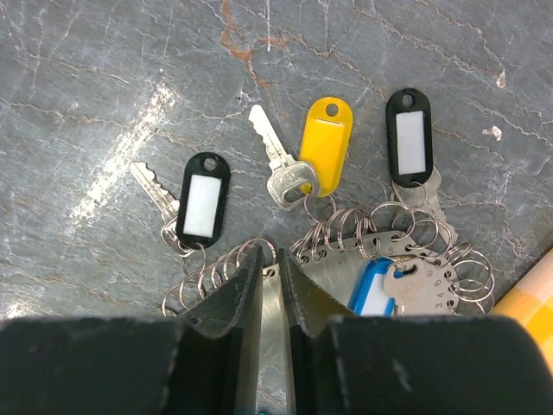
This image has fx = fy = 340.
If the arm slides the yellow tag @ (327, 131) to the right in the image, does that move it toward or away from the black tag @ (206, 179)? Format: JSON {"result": "away from"}
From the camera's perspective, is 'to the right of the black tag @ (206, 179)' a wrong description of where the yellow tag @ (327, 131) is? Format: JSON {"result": "no"}
